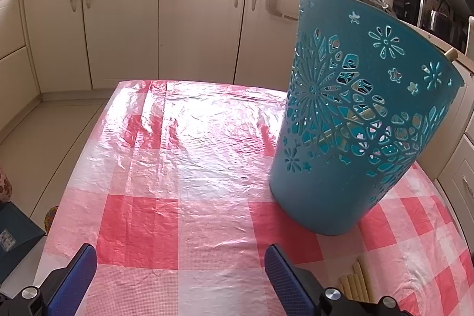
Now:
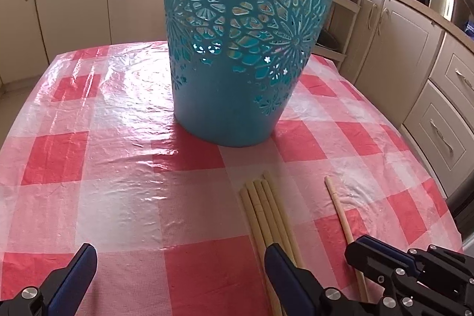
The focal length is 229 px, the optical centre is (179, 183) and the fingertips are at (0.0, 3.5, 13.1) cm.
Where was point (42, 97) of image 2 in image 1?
[109, 138]
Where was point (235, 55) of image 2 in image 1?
[374, 160]
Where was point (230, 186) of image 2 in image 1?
[328, 281]
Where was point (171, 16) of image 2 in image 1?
[315, 94]
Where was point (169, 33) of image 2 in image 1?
[305, 112]
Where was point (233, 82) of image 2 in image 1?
[359, 183]
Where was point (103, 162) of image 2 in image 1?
[202, 248]
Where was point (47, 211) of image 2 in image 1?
[137, 306]
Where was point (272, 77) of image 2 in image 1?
[389, 181]
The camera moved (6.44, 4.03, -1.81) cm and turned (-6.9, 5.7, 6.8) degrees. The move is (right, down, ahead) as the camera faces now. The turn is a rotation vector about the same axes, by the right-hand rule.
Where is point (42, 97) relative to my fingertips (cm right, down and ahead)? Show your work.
Match in image 1: (109, 138)
Lens distortion: too large to triangulate
Depth ≈ 21.8 cm
Right of the camera ≈ -16.0 cm
Down from the camera ≈ -10.1 cm
From the fingertips = (right, down, depth) − fingertips = (-16.0, -10.1, 21.8) − (0.0, 3.5, 13.1) = (-16.0, -13.6, 8.7) cm
Is that point where the fingertips would close? no
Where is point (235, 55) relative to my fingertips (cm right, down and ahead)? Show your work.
Match in image 1: (374, 160)
Lens distortion: too large to triangulate
Depth ≈ 12.0 cm
Right of the camera ≈ 3.4 cm
Down from the camera ≈ -7.8 cm
From the fingertips = (right, down, depth) − fingertips = (3.4, -7.8, 12.0) − (0.0, 3.5, 13.1) = (3.4, -11.3, -1.1) cm
Is that point where the fingertips would close? no
